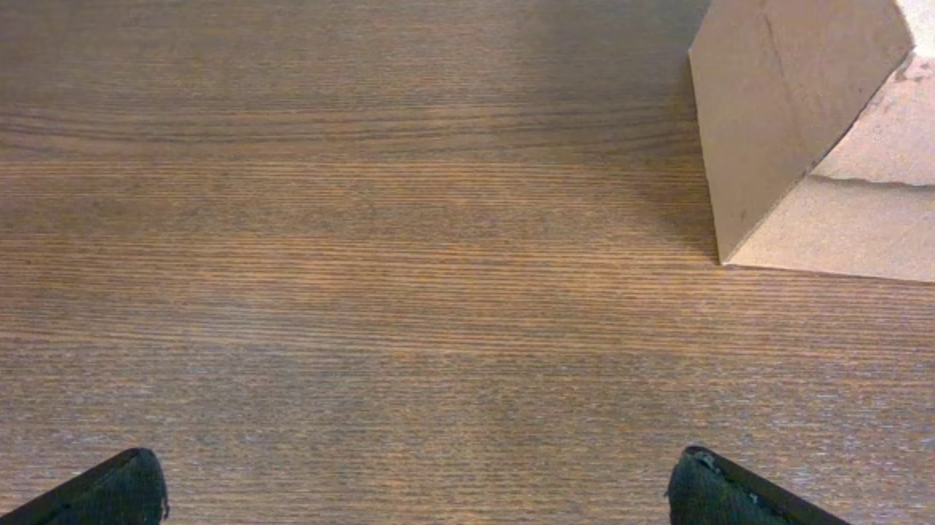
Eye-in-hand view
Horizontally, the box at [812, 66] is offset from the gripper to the right.
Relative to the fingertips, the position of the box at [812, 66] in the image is higher.
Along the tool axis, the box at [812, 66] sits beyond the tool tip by 10.4 cm.
